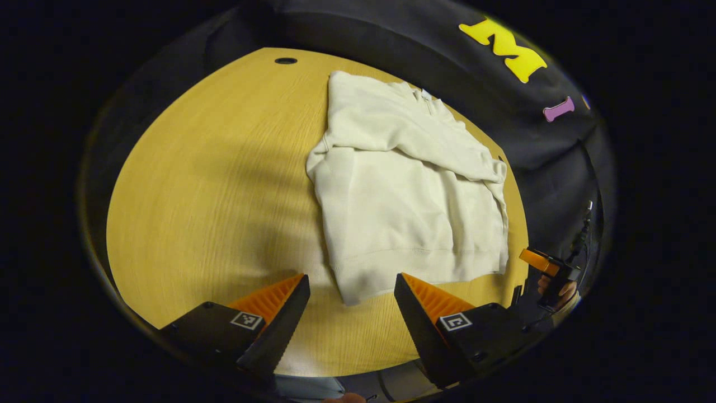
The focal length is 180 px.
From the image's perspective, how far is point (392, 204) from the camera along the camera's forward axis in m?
0.199

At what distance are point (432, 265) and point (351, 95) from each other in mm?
301

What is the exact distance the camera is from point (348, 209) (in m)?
0.179

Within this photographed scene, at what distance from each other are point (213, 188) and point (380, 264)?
193 mm

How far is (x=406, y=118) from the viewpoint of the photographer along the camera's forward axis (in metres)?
0.238

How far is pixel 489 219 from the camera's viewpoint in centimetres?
27.5

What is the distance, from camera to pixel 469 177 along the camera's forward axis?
0.293 metres

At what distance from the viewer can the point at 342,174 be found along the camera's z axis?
0.609 feet

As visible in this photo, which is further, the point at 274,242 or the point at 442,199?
the point at 442,199

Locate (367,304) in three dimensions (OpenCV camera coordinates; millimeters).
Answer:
(12, 118, 160)

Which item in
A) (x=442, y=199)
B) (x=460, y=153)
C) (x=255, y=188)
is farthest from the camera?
(x=460, y=153)

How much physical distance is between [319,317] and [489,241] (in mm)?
302

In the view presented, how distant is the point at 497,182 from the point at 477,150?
0.399 feet

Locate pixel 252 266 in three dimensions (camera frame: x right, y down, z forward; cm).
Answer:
(-9.3, 6.3, 13.3)

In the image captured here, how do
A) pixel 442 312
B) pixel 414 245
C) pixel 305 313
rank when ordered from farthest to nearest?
pixel 414 245 > pixel 305 313 > pixel 442 312

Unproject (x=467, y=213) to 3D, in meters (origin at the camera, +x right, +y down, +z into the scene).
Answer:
(0.169, 0.015, 0.232)

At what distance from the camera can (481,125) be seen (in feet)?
1.724

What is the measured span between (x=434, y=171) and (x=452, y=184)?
37 mm

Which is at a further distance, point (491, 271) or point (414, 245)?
point (491, 271)

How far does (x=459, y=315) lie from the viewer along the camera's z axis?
65 mm

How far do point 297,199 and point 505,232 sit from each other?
492 millimetres

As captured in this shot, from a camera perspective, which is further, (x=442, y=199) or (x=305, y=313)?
(x=442, y=199)

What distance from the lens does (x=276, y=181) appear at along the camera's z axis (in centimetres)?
17.0
